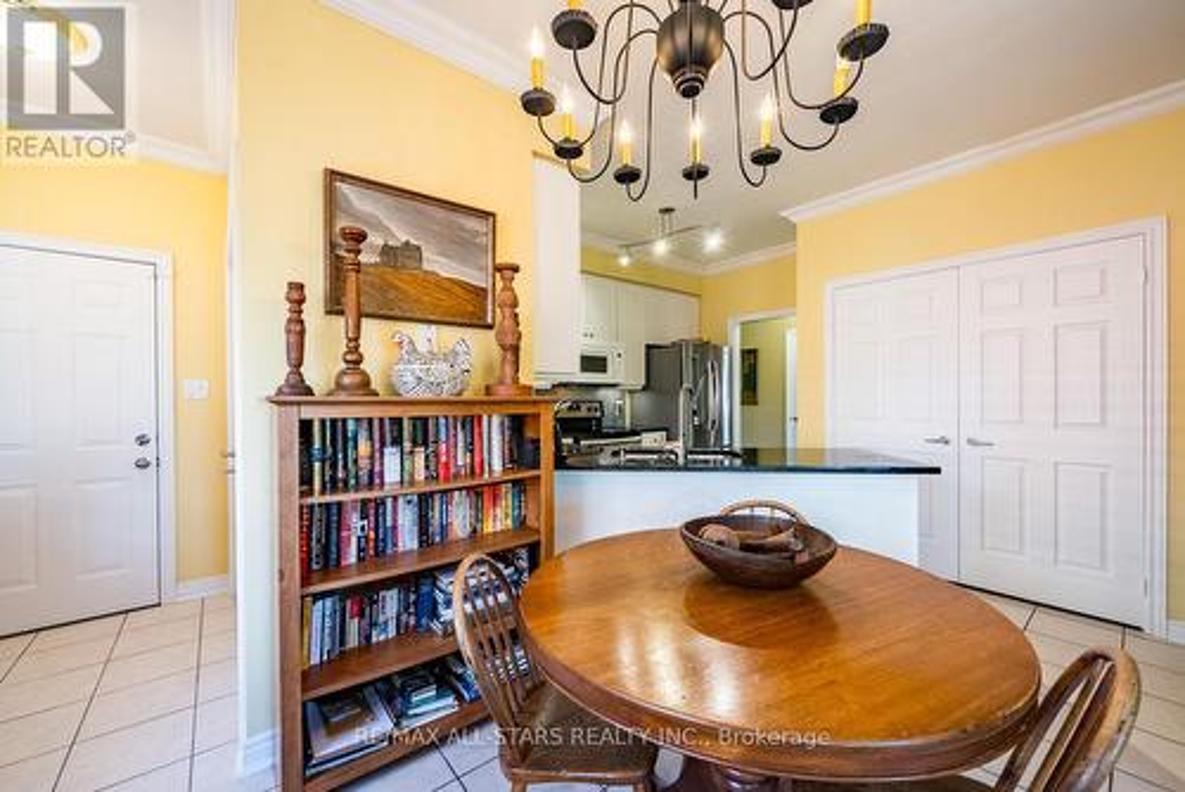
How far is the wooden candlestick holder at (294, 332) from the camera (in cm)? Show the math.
Opposite edges: (295, 281), (294, 396)
Real size ~ 35.6 cm
Size in the image = sqrt((295 - 294)**2 + (396 - 281)**2) = 115 px
Focal length ~ 490 px
Distance = focal length * real size / size in the image = 490 * 35.6 / 115 = 151.7 cm
